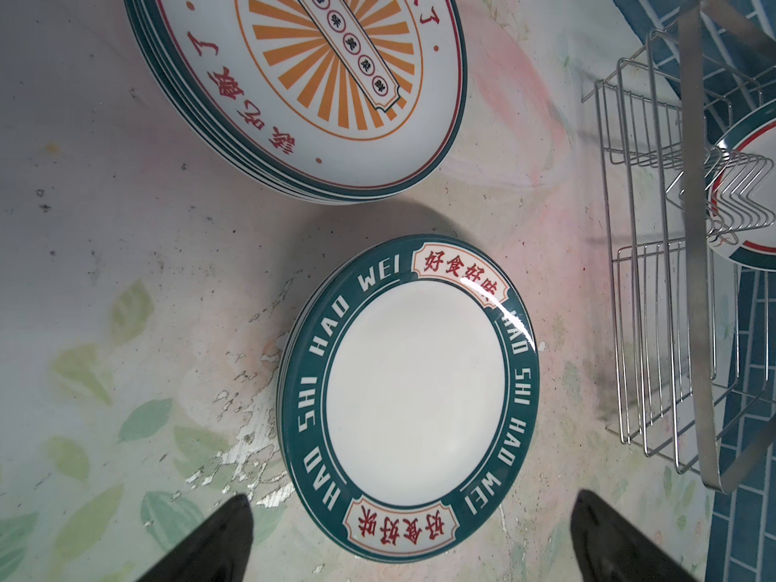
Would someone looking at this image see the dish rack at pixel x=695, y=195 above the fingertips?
yes
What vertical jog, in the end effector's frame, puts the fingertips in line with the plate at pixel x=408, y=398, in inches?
down 2.8 inches
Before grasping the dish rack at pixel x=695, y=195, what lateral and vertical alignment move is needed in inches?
right 9.3 inches, then up 2.1 inches
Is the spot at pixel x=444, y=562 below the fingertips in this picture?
yes
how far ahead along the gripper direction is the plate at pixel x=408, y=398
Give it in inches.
5.2 inches
